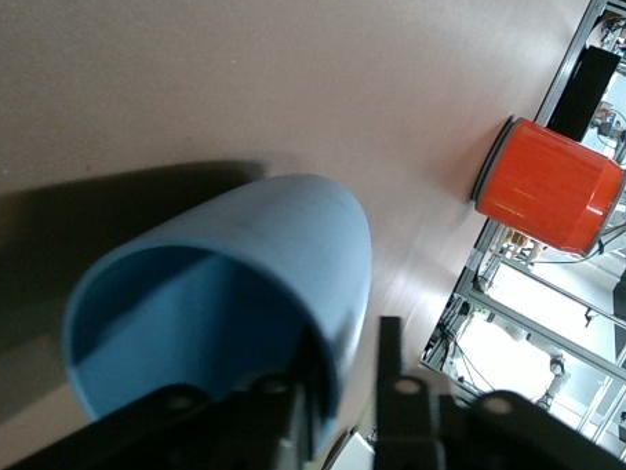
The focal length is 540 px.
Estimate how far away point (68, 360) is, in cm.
13.6
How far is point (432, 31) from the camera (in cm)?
34.4
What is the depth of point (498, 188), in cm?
85.0
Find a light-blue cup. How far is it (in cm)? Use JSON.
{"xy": [206, 303], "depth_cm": 19.1}
